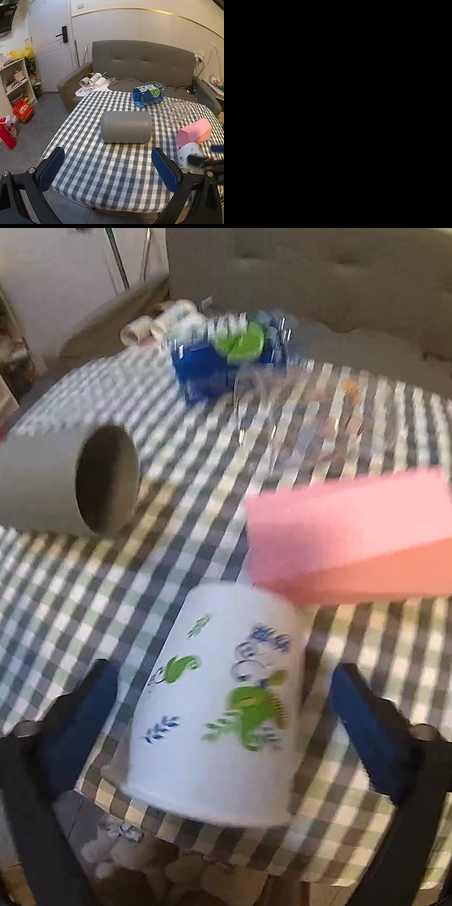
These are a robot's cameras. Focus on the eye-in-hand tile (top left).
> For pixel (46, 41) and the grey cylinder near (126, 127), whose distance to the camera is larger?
Pixel (46, 41)
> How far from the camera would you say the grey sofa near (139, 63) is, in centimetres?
98.4 cm
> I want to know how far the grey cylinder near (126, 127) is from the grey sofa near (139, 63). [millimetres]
978 mm
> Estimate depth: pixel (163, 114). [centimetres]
31.2 cm
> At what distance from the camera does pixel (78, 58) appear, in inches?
42.8 in
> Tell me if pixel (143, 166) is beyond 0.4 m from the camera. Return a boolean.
False
